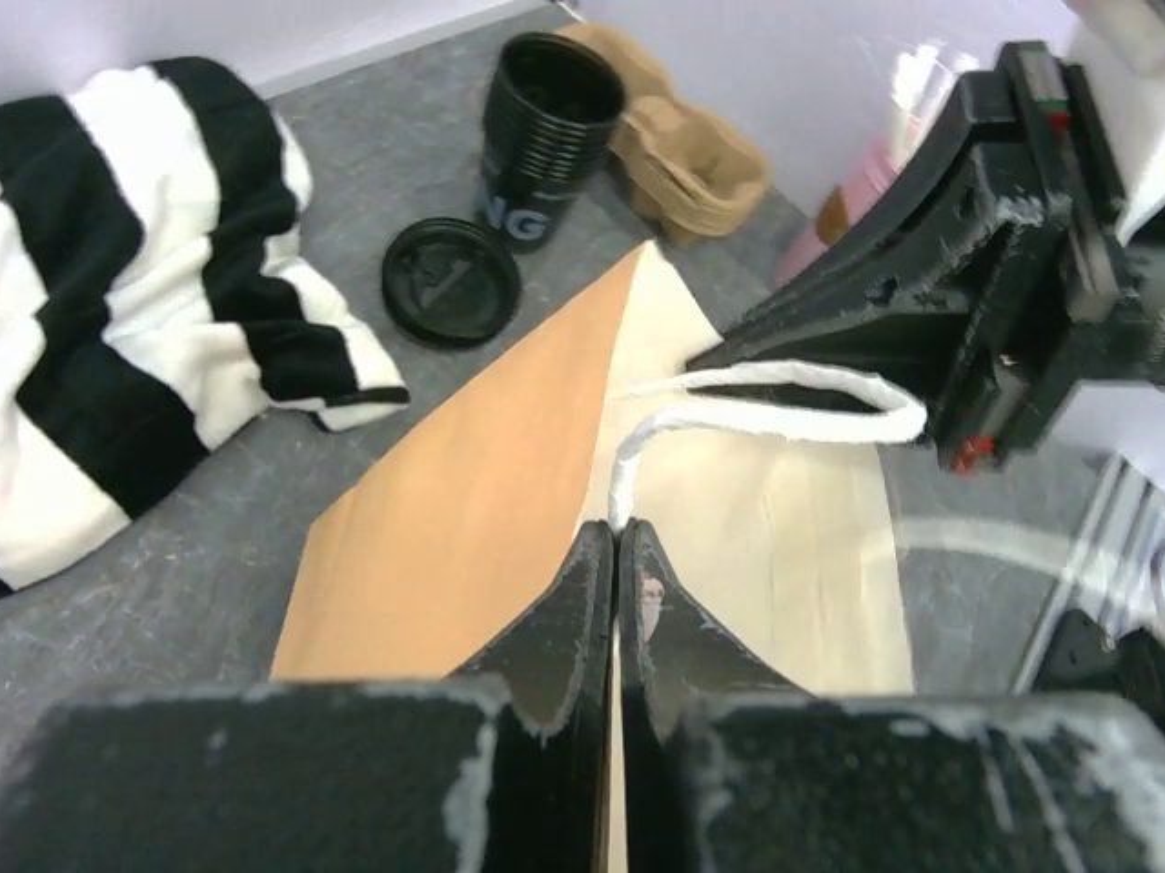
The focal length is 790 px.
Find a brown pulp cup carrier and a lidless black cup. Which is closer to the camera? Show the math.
Brown pulp cup carrier: pixel (681, 199), depth ≈ 61.1 cm
Lidless black cup: pixel (568, 126), depth ≈ 48.7 cm
Comparison: 48.7 < 61.1
Answer: lidless black cup
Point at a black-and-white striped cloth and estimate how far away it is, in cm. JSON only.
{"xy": [91, 310], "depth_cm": 40.2}
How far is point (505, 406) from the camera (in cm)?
26.6
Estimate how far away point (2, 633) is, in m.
0.372
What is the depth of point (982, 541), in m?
0.635
